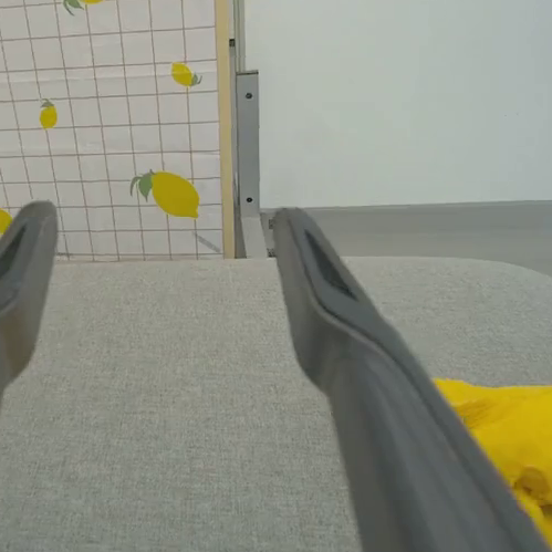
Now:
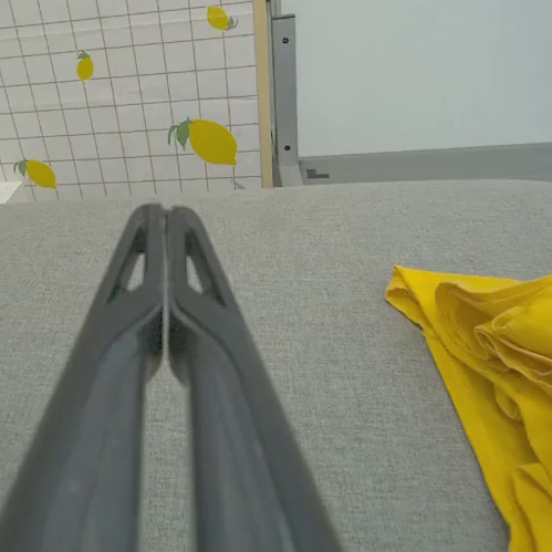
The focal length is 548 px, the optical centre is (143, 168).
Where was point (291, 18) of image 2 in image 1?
[255, 74]
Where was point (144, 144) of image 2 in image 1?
[106, 194]
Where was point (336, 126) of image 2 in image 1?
[300, 179]
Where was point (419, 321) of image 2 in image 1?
hidden
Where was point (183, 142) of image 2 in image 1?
[145, 193]
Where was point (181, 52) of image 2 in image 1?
[145, 105]
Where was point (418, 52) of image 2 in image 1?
[376, 111]
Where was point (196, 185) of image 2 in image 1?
[157, 236]
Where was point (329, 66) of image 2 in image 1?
[290, 122]
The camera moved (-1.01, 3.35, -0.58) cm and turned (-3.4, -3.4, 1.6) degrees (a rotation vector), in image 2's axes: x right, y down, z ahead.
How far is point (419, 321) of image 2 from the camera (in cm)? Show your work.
Match in image 1: hidden, so can't triangulate
Depth ≈ 29.1 cm
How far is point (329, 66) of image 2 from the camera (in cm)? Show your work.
Match in image 1: (290, 122)
Lens distortion: small
Without the rotation = (290, 122) rotated by (3.4, 3.4, -1.6) degrees = (325, 83)
Disparity in y = 83 − 66 = 17 px
Pixels from centre = 83 − 168 = -85 px
Depth = (focal length × move down − pixels from centre × move ahead) / disparity = (548 × 3.35 − (-85) × (-0.58)) / 17 = (1835.8 − 49.3) / 17 = 1786.5 / 17 = 105.1 cm
